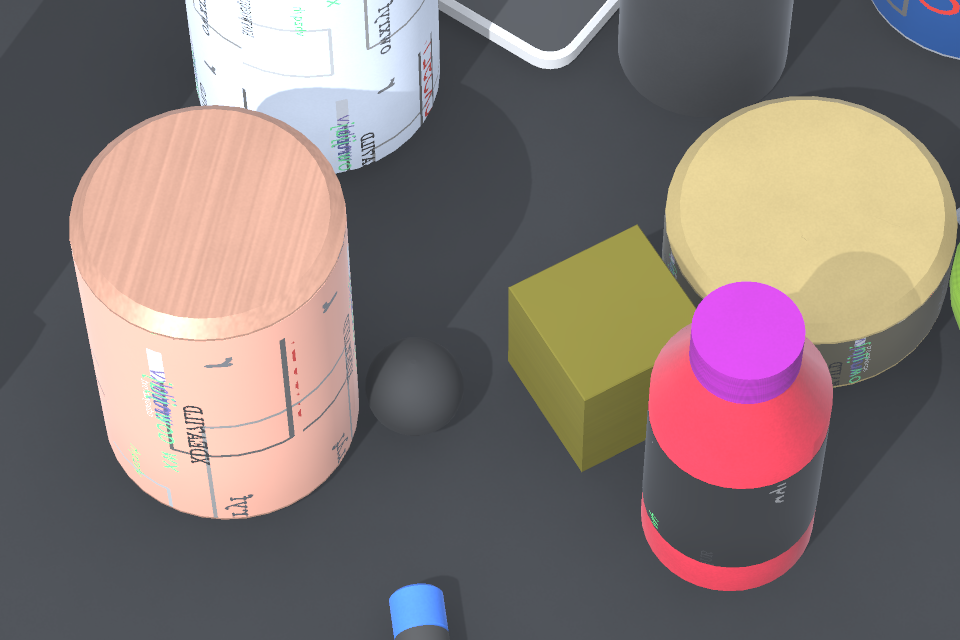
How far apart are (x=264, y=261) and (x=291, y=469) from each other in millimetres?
87

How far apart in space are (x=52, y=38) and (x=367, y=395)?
0.17 metres

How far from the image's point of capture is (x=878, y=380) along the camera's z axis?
106.5cm

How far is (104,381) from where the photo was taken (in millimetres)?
1005

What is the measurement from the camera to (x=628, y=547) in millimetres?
1037

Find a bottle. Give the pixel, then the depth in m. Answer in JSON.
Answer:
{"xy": [735, 440], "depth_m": 0.963}

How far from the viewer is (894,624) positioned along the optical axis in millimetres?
1024

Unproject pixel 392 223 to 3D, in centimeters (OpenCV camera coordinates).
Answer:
(-2.6, -2.9, 109.3)

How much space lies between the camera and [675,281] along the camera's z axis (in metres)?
1.03

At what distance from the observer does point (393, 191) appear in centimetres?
109.9

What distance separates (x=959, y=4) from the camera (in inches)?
43.07

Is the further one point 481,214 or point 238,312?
point 481,214

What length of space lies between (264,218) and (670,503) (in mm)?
139

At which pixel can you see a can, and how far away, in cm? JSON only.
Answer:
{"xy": [218, 309], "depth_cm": 95.0}

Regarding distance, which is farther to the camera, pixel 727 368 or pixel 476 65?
pixel 476 65

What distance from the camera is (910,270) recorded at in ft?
3.42

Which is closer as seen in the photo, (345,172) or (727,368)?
(727,368)

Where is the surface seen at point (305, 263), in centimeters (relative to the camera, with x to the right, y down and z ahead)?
(-4.6, -1.5, 95.7)

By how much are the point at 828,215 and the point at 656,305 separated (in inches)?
2.45
